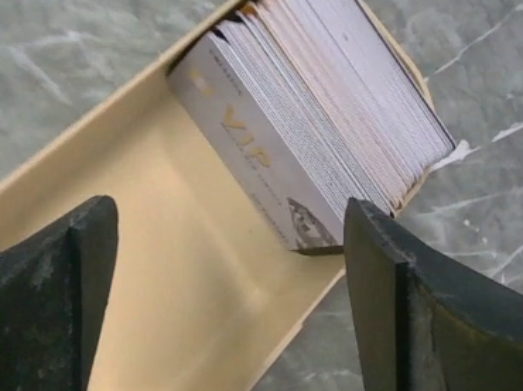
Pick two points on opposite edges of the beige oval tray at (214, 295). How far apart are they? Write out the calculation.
Real size ~ 10.2 cm
Opposite edges: (90, 112), (280, 350)
Size in pixels = sqrt((280 - 90)**2 + (350 - 112)**2) = 305 px
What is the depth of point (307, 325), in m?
0.26
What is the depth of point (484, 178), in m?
0.31
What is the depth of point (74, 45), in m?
0.24
